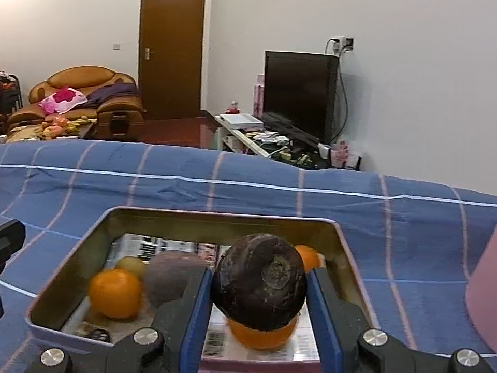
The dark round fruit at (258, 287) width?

3.5 centimetres or so.

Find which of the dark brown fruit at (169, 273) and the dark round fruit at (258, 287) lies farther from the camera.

Farther: the dark brown fruit

